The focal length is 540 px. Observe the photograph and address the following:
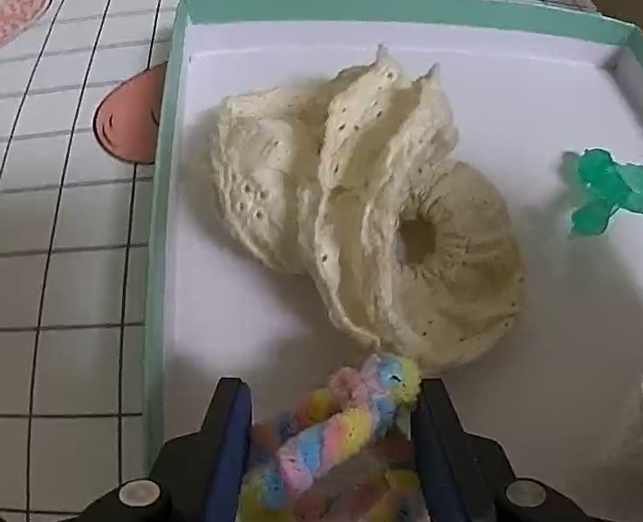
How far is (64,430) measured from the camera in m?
0.139

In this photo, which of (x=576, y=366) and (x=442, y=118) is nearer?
(x=442, y=118)

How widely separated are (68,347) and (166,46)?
0.150 m

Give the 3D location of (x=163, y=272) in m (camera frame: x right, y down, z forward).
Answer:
(-0.043, 0.003, 0.143)

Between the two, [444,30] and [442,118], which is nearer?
[442,118]

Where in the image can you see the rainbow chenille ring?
(329,487)

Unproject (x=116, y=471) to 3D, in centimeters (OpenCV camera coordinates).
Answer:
(-5.8, 5.9, 13.5)

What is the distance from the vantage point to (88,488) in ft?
0.429

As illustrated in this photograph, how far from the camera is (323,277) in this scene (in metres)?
0.130

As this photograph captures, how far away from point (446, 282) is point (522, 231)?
0.172ft

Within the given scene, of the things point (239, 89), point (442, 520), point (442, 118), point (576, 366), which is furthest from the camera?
point (239, 89)

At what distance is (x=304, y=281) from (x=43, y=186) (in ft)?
0.353

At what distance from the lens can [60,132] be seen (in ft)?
0.648

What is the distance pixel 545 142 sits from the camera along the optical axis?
21.2cm

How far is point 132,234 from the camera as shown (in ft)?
0.576

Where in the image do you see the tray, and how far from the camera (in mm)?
[165,199], 155 mm

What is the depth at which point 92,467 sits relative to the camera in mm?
134

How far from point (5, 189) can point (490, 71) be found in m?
0.218

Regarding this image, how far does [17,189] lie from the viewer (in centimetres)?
18.1
